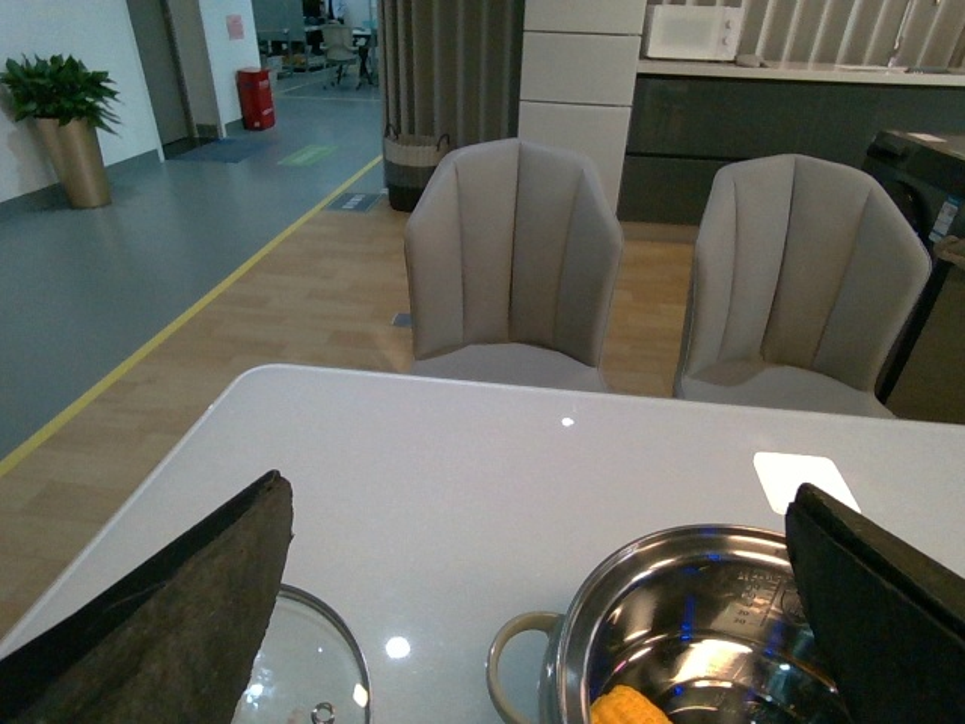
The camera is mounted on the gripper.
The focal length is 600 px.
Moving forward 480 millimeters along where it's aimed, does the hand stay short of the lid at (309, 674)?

No.

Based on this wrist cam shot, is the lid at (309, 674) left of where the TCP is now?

Yes.

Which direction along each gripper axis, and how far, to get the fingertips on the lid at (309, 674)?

138 millimeters left, then 357 millimeters down, then 199 millimeters forward.

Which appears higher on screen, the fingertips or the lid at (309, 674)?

The fingertips.

